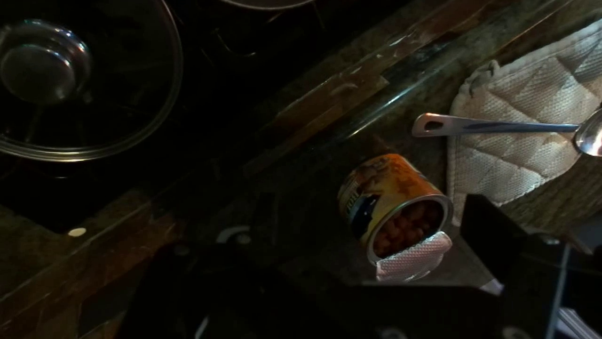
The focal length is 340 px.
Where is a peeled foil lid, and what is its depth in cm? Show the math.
Pixel: (408, 265)
Edges: (378, 279), (452, 243)
Apparent span = √((452 − 378)² + (279 − 243)²) = 82 px
True span ≈ 7.8 cm
Distance = focal length × true span ÷ apparent span = 340 × 7.8 ÷ 82 = 32.3 cm
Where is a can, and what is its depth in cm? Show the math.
Pixel: (385, 187)
Edges: (350, 228), (427, 180)
Apparent span = √((427 − 350)² + (228 − 180)²) = 91 px
True span ≈ 7.6 cm
Distance = focal length × true span ÷ apparent span = 340 × 7.6 ÷ 91 = 28.4 cm
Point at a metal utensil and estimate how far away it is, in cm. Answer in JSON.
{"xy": [433, 125], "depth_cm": 30.3}
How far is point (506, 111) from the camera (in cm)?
32.8
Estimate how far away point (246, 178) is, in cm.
31.5
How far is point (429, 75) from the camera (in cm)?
29.2
